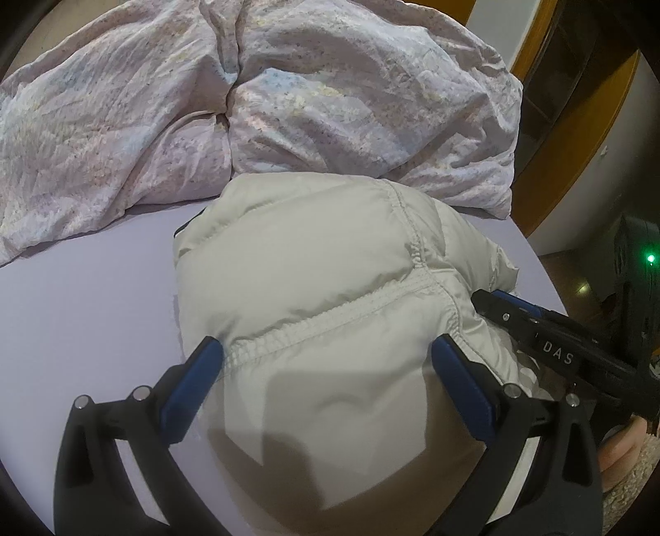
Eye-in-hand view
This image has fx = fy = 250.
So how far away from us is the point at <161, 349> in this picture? 16.7 centimetres
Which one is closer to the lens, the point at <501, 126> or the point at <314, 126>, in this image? the point at <314, 126>
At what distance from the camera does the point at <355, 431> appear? 11.2 centimetres
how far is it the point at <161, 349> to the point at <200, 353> 10.0 centimetres
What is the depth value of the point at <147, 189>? 24.4 centimetres
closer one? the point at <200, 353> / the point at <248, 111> the point at <200, 353>
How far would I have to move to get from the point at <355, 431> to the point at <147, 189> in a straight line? 32.7 centimetres
